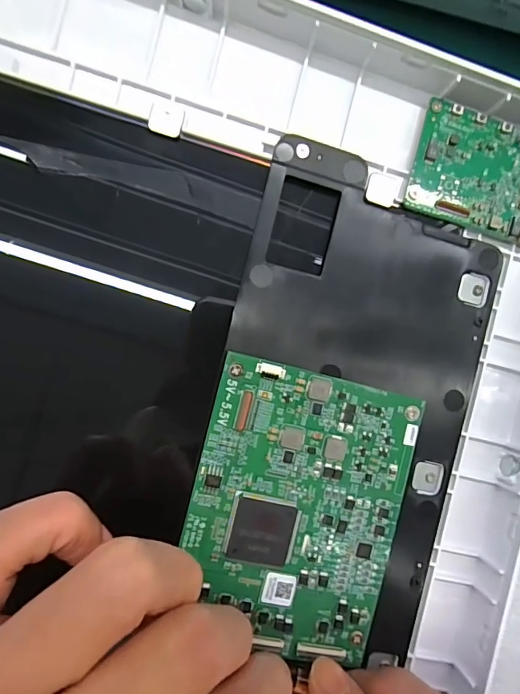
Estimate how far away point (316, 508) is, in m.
0.15
